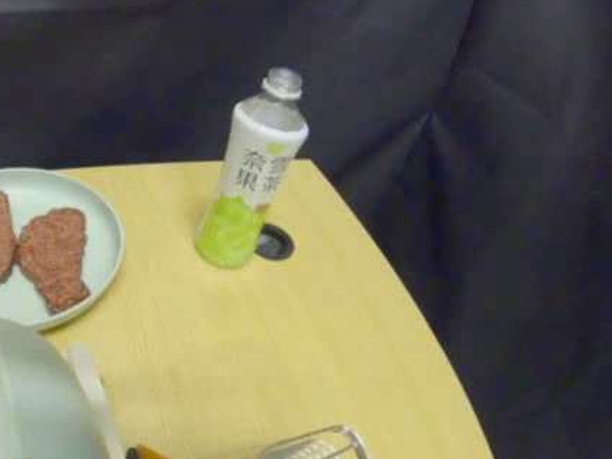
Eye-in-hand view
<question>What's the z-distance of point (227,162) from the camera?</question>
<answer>14.7 in</answer>
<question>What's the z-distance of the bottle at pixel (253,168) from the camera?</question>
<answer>14.2 in</answer>
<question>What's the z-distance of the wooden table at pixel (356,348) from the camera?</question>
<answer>17.3 in</answer>
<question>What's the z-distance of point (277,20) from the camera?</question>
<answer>23.2 in</answer>
